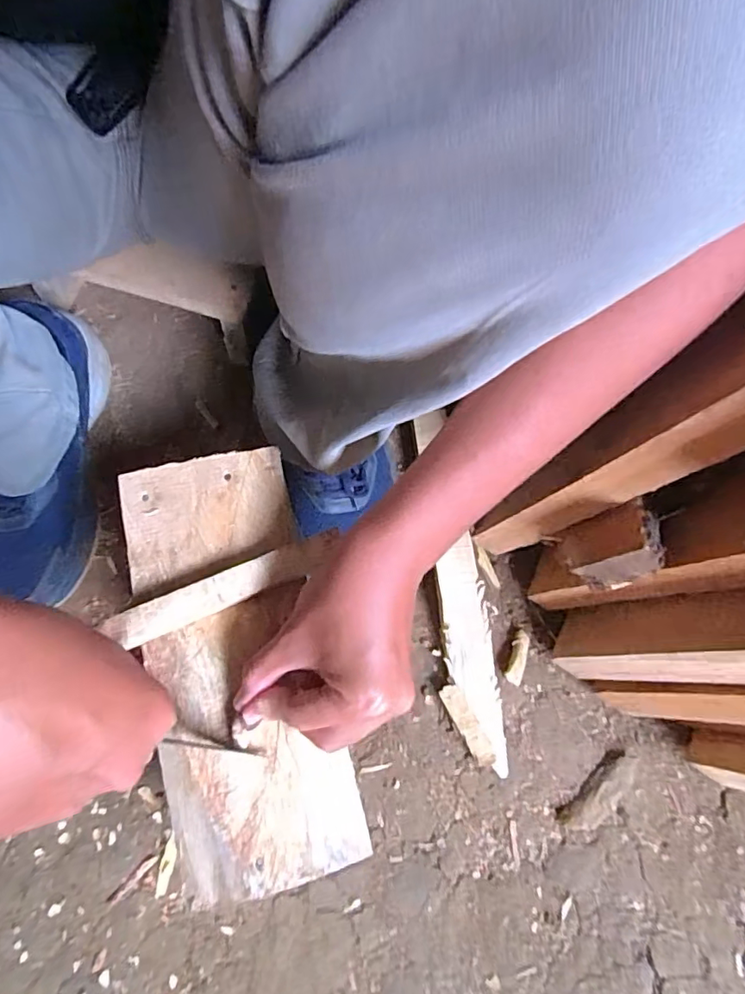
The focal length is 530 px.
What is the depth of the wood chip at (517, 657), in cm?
47.7
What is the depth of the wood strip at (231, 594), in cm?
35.1
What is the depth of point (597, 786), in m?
0.44
